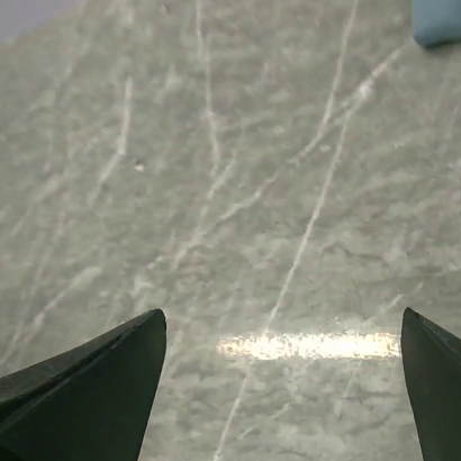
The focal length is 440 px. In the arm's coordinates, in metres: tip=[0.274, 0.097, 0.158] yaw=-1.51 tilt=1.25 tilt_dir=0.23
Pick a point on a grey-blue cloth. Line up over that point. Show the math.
Grey-blue cloth: pixel (441, 21)
Going straight down, the gripper lands at: (401, 367)
Gap right in the image ~ 0.053 m
Gap up in the image ~ 0.230 m
Image right, in the arm's axes = (cos(yaw), sin(yaw)) = (cos(-1.51), sin(-1.51)) = (0.061, -0.998)
Image up, in the arm's axes = (-sin(yaw), cos(yaw)) = (0.998, 0.061)
Move = gap right * image right + gap up * image up = 0.053 * (0.061, -0.998) + 0.230 * (0.998, 0.061) = (0.233, -0.039) m
Goal = tip + move = (0.274, 0.097) + (0.233, -0.039) = (0.507, 0.058) m
Length of the move = sqrt(0.233**2 + (-0.039)**2) = 0.236 m
Lined up before moving (within 0.02 m)? 0.236 >= 0.02, so no
